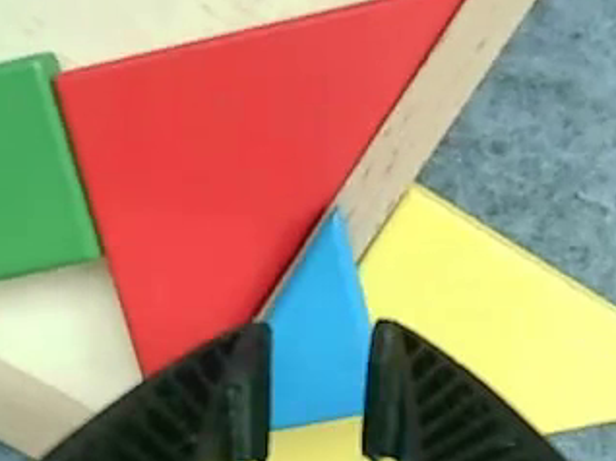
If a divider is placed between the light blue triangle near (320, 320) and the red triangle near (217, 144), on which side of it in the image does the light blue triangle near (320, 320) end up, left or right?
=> right
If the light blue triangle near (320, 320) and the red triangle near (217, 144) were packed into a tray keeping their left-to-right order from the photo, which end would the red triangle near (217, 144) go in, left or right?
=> left
